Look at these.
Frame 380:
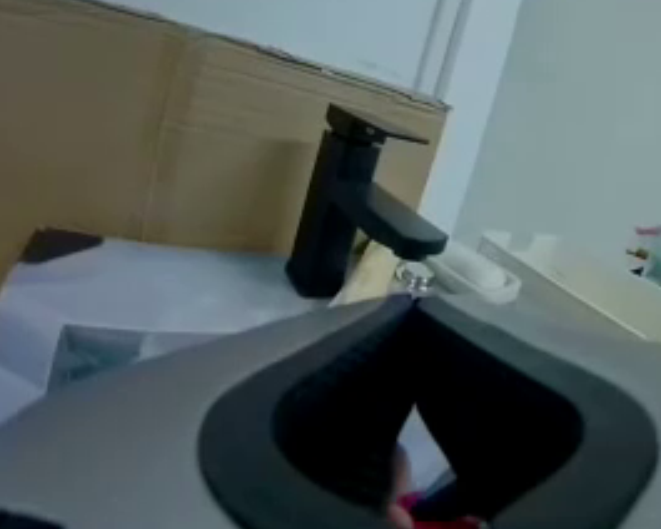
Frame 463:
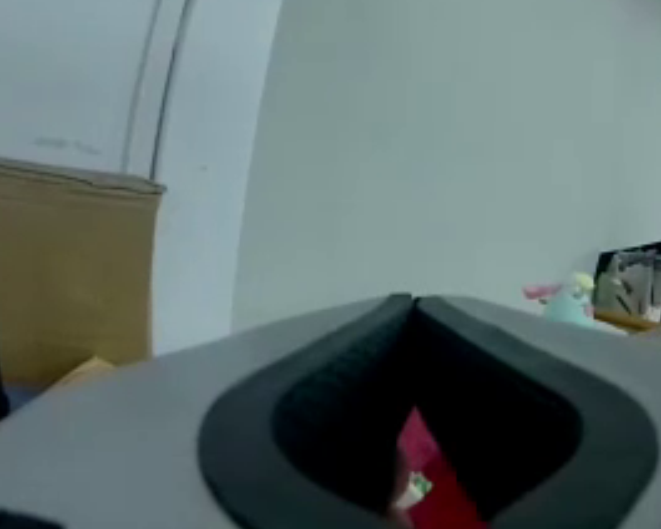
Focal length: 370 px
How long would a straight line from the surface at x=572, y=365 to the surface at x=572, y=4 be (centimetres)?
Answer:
148.5 cm
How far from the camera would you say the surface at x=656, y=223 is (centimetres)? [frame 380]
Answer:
147.0 cm
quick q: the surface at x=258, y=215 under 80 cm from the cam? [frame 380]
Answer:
yes
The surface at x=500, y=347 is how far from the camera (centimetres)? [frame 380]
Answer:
8.3 cm
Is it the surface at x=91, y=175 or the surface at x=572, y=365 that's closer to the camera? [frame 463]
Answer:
the surface at x=572, y=365
